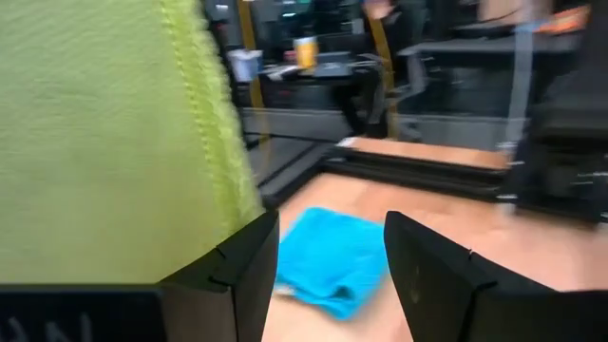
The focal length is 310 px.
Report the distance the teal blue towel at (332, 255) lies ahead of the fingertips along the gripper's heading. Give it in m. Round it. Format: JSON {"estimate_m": 0.22}
